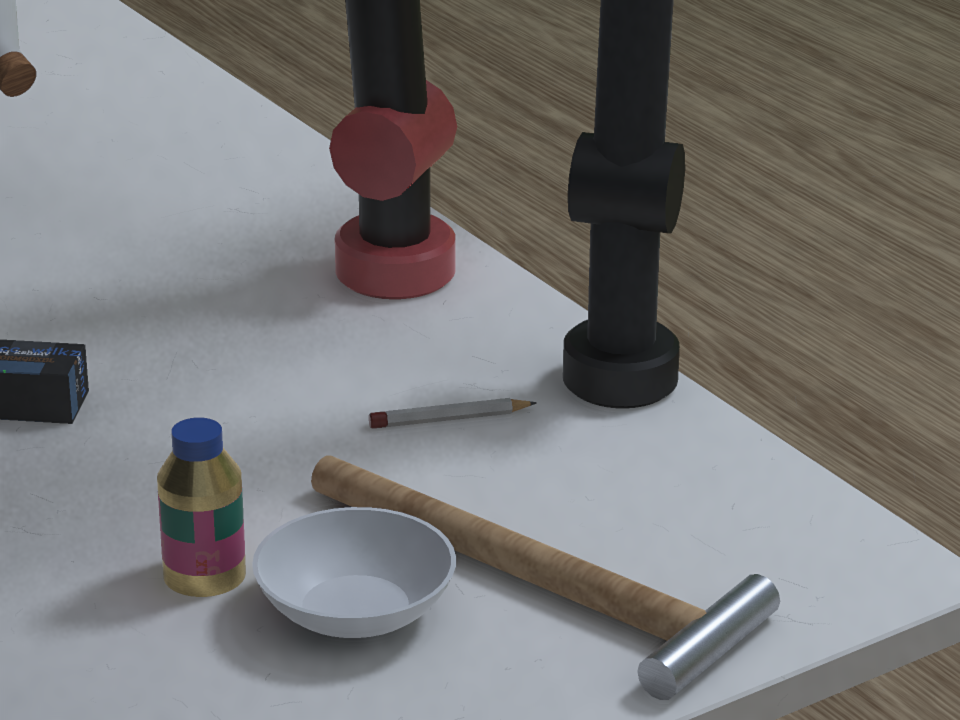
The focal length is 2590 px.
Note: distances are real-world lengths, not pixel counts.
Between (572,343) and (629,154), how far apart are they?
5.96 inches

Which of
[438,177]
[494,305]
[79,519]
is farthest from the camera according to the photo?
[438,177]

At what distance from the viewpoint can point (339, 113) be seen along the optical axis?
3934 millimetres

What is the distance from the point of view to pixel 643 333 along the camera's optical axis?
1.758 meters

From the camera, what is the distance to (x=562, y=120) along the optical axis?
391.4 centimetres

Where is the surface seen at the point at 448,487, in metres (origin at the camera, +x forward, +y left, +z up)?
(1.675, 0.020, -0.082)

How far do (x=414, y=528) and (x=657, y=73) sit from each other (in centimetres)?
34.3

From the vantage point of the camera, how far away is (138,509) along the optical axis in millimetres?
1650

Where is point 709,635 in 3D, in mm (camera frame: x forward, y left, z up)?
(1486, -132, -158)

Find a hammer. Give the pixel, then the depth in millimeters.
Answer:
(575, 578), 1543 millimeters

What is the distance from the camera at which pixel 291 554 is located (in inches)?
61.71

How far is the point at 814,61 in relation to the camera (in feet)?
13.540

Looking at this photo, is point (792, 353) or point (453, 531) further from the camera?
point (792, 353)

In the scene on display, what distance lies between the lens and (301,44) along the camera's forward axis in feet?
13.723

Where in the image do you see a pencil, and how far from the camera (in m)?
(446,412), 1.745 m

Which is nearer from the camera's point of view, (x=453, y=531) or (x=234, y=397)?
(x=453, y=531)

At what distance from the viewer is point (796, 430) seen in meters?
3.093

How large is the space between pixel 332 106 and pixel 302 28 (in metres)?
0.333

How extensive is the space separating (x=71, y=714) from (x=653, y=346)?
514 mm
